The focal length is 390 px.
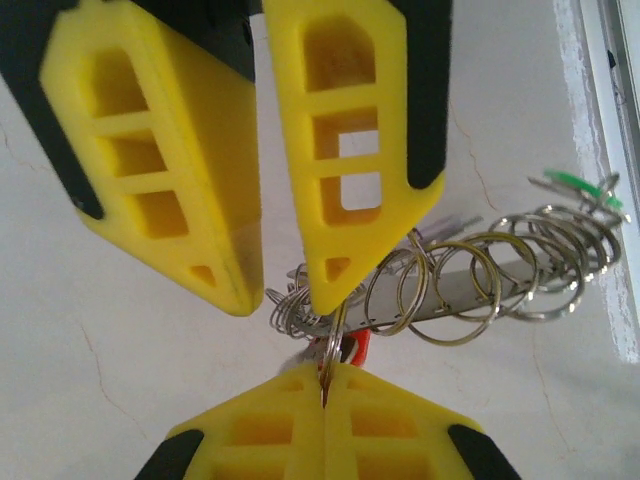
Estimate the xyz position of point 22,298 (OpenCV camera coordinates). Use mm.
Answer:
(-288, 57, 376)

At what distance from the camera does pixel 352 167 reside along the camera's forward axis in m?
0.06

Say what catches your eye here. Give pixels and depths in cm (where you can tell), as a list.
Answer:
- keyring (455, 300)
- white table (100, 350): 35.0 cm
- green tag (575, 182)

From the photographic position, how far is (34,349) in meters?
0.38

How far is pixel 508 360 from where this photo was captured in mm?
248

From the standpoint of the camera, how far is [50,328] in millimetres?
367

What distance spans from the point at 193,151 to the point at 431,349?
0.768 ft

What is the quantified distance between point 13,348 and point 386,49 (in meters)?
0.47

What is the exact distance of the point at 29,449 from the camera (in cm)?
38.6

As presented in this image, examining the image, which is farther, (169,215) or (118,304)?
(118,304)

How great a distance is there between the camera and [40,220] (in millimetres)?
363

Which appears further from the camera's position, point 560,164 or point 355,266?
point 560,164

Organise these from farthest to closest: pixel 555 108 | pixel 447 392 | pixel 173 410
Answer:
pixel 173 410 > pixel 447 392 > pixel 555 108

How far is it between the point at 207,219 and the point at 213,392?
11.17 inches

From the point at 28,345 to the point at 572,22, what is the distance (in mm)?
510

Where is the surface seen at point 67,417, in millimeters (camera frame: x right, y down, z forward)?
(-239, 168, 368)

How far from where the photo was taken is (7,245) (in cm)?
37.8

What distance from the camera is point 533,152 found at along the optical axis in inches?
9.34
